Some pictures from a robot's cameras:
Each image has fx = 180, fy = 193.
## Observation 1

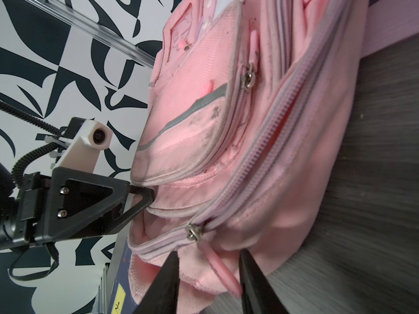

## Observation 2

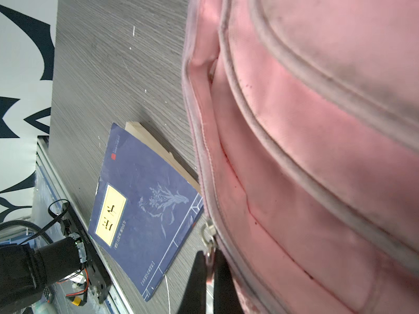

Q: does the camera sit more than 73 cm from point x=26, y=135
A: no
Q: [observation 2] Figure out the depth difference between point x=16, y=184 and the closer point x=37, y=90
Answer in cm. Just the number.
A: 7.9
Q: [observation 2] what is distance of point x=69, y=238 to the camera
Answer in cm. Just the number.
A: 33.6
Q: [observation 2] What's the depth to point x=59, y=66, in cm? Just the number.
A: 34.8
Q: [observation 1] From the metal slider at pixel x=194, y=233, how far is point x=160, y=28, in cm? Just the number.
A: 58.8
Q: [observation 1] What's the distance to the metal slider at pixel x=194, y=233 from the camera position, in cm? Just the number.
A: 9.2
